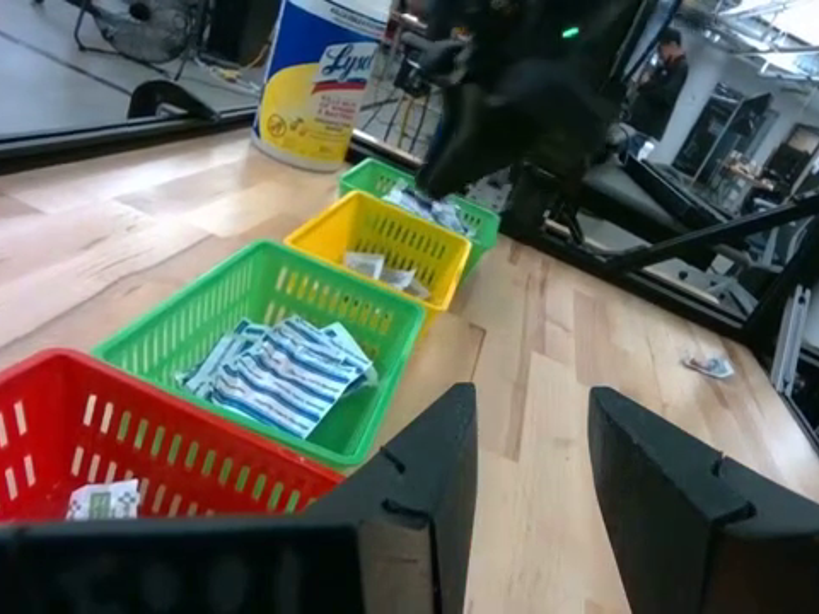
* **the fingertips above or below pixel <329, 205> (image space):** below
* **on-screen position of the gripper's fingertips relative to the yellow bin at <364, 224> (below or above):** below
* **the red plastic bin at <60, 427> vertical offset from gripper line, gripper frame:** down 61 mm
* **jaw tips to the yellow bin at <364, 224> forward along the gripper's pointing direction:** 399 mm
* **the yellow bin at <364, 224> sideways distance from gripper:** left 123 mm
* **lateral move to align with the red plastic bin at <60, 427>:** left 180 mm
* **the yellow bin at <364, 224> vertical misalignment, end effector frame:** down 40 mm
